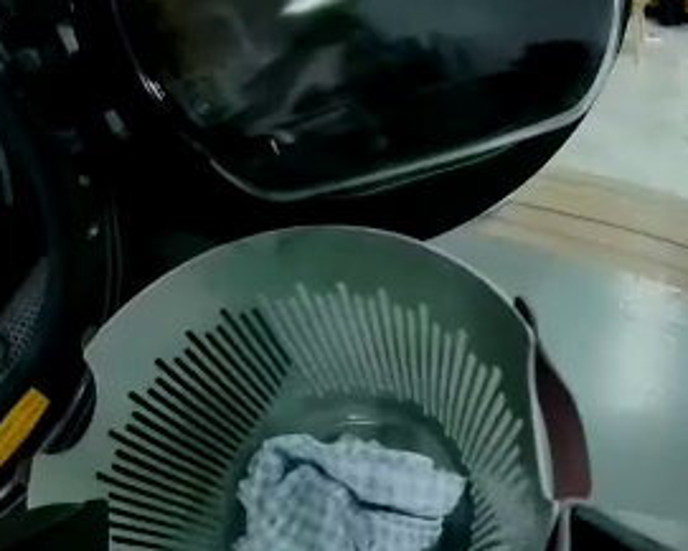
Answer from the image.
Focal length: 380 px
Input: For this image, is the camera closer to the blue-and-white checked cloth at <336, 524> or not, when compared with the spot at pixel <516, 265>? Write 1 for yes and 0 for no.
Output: 1
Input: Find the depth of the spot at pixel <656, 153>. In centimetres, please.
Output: I'd estimate 133.5 centimetres.
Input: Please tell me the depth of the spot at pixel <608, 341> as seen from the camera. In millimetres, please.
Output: Approximately 502 millimetres.
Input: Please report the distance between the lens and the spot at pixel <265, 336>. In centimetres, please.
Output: 39.9 centimetres.
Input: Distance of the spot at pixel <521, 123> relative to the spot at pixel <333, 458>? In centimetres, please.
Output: My estimate is 36.3 centimetres.
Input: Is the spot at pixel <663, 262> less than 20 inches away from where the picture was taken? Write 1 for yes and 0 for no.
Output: 0
